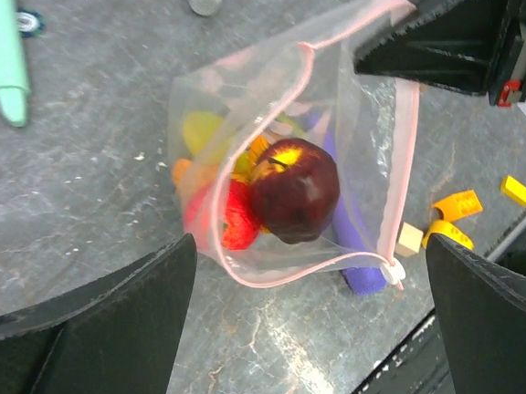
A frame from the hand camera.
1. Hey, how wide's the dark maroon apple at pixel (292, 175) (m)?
0.073 m
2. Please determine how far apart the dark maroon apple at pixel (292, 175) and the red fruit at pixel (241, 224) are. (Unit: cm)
6.1 cm
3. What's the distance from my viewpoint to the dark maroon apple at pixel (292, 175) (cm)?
28.7 cm
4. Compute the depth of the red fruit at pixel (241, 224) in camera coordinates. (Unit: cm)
31.2 cm
